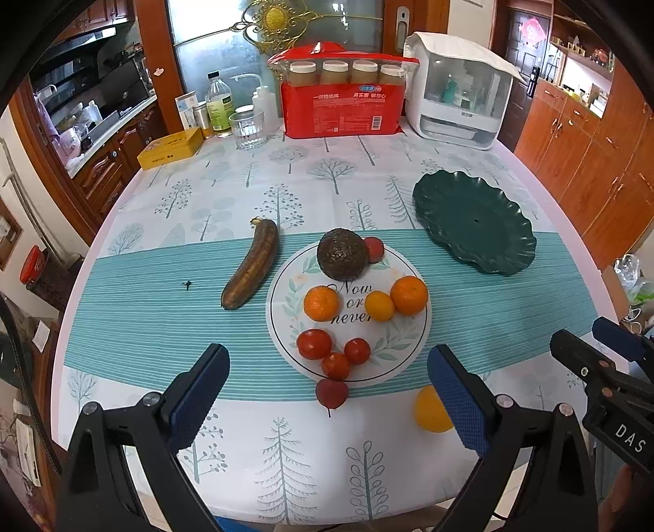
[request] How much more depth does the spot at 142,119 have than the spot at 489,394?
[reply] By about 1147 mm.
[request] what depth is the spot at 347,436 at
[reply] Around 217 mm.
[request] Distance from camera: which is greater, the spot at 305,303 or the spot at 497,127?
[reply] The spot at 497,127 sits farther back.
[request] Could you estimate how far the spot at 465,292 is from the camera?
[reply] Approximately 304 mm.
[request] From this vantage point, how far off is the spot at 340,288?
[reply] Roughly 311 mm from the viewpoint.
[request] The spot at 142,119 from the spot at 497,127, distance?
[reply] They're about 2121 mm apart.
